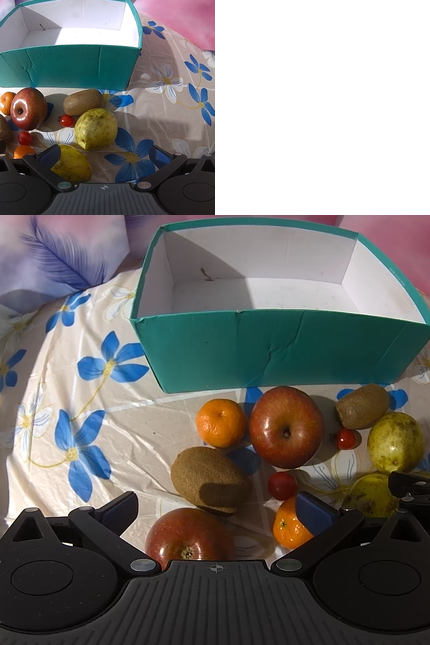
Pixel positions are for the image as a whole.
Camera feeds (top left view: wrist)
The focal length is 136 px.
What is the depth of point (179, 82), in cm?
27.7
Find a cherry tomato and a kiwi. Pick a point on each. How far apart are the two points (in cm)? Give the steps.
Cherry tomato: pixel (66, 120), depth ≈ 21.1 cm
Kiwi: pixel (82, 101), depth ≈ 19.7 cm
Difference across the image ≈ 4.0 cm
Depth difference = 21.1 - 19.7 = 1.4 cm
Total distance = √(difference across the image² + depth difference²) = √(4.0² + 1.4²) = 4.2 cm
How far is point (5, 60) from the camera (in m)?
0.16
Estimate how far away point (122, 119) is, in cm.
23.3
